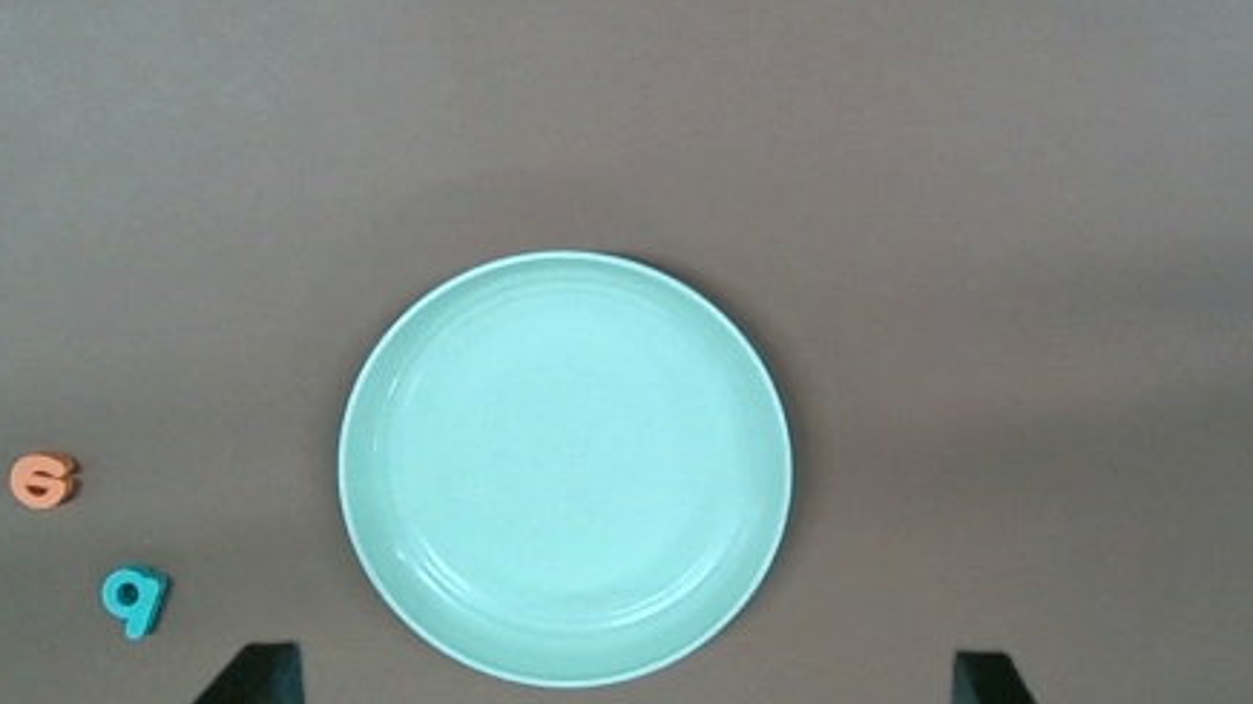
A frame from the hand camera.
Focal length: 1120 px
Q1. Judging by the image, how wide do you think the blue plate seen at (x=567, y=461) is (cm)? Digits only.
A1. 20

